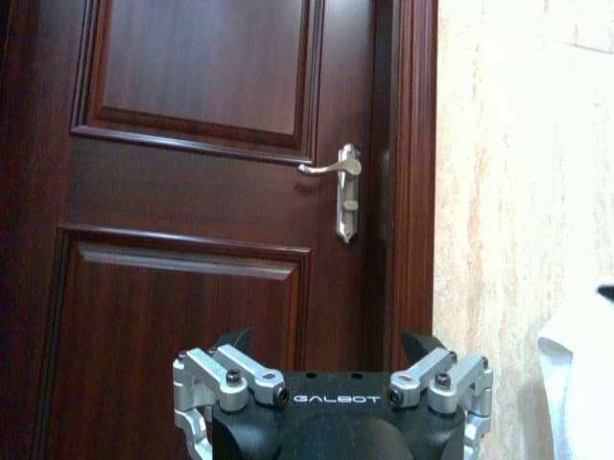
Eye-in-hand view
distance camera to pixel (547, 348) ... 482 mm
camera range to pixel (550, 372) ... 477 mm
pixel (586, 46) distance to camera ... 605 mm
